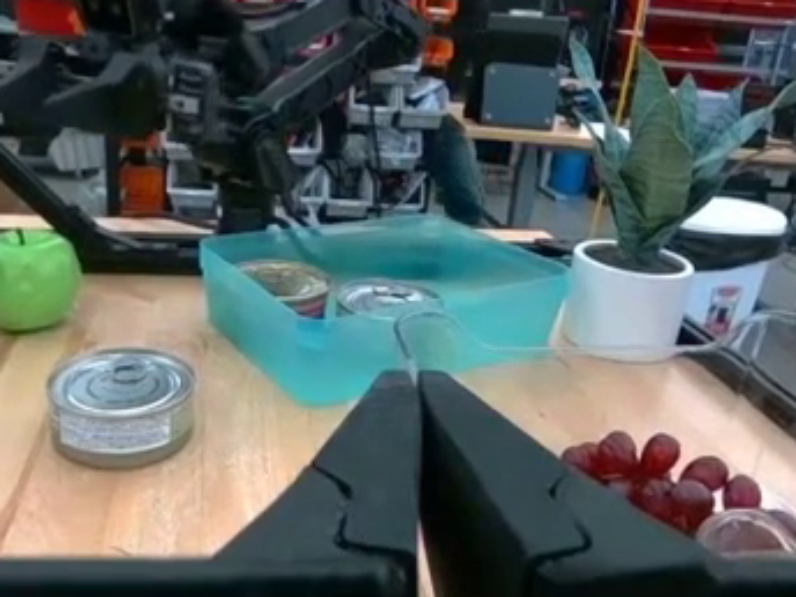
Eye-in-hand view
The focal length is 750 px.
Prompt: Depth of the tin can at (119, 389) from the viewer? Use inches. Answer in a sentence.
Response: Along the camera's viewing axis, the tin can at (119, 389) is 17.3 inches out.

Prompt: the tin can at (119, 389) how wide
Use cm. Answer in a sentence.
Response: The tin can at (119, 389) measures 7.8 centimeters across.

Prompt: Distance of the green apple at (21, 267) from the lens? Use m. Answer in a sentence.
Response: The z-distance from the camera to the green apple at (21, 267) is 0.546 meters.

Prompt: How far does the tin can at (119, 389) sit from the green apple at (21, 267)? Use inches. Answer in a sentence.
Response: Measured in 3D, the distance from the green apple at (21, 267) to the tin can at (119, 389) is 6.5 inches.

